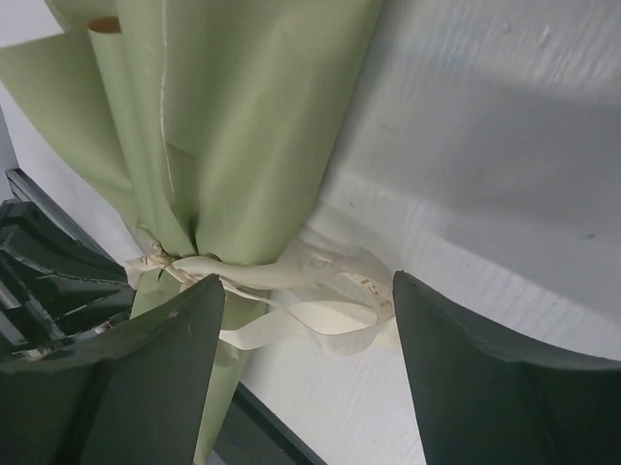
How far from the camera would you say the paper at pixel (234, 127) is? 164 millimeters
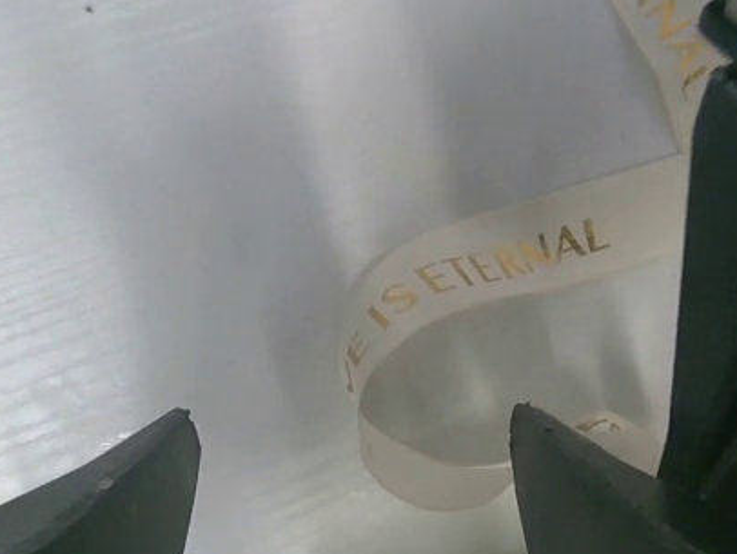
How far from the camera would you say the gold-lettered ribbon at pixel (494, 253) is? 188 millimeters
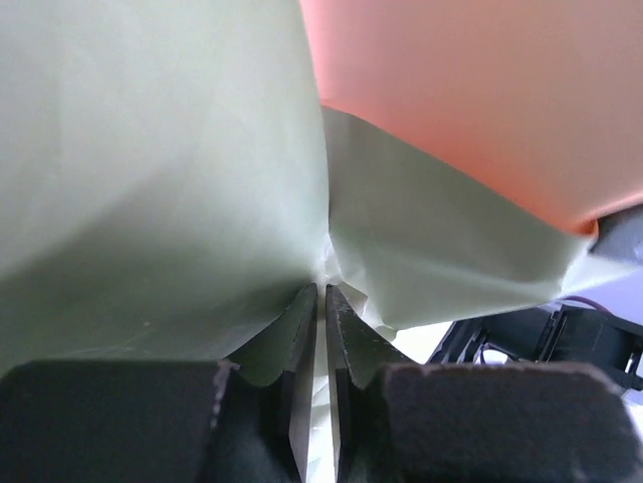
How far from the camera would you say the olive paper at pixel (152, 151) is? 78 millimeters
